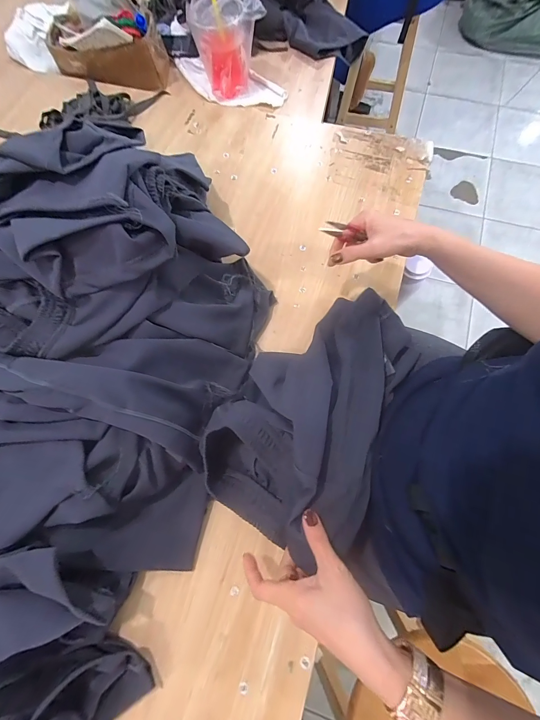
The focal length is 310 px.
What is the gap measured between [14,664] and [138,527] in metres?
0.156

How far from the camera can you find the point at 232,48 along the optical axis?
62.3 cm

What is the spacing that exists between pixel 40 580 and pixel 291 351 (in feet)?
1.264

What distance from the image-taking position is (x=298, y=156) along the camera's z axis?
0.588m

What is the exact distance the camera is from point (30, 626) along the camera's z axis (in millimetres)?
328

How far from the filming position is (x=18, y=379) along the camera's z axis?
0.356 meters

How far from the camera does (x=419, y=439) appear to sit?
1.103 ft

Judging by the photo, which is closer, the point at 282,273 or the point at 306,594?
the point at 306,594

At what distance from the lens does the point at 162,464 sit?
395 millimetres

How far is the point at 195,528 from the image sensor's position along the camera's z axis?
0.419 metres

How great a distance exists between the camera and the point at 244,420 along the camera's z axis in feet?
1.166

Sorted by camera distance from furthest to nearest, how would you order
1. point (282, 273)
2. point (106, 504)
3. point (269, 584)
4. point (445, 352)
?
point (282, 273) > point (445, 352) > point (106, 504) > point (269, 584)

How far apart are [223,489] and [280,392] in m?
0.140

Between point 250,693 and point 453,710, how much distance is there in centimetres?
23.8

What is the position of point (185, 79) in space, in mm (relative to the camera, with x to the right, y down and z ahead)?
(-202, -679, 722)

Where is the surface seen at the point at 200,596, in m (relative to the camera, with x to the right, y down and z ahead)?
(-0.086, 0.293, 0.400)

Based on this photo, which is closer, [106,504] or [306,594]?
[306,594]

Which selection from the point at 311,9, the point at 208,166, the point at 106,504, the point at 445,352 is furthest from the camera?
the point at 311,9

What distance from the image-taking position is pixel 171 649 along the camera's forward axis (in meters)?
0.387

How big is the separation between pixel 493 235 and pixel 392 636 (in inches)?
60.38

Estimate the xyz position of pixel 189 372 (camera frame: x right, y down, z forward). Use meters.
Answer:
(-0.111, 0.016, 0.432)

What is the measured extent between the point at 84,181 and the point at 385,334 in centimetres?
43.8

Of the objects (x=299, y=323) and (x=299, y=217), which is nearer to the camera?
(x=299, y=323)
